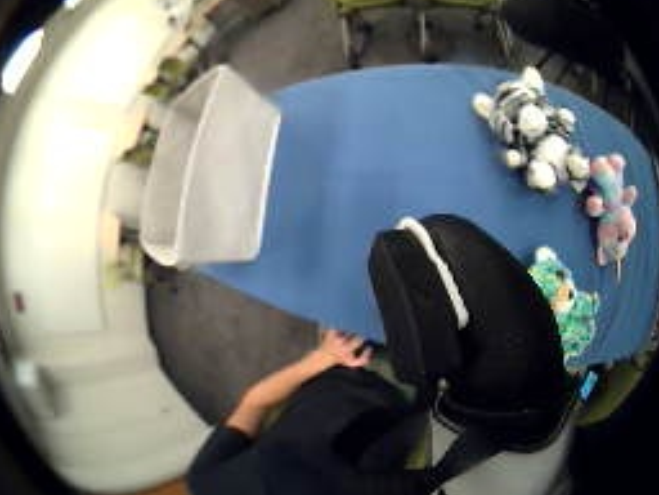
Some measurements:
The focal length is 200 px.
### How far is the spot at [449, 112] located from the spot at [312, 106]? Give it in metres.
about 0.251 metres

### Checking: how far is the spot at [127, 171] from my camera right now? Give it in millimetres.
about 1733 millimetres

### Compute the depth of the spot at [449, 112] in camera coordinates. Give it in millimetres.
about 243 millimetres

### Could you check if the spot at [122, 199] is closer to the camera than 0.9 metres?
no

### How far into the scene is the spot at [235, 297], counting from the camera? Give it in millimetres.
about 1528 millimetres

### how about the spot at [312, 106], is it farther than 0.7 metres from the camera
no

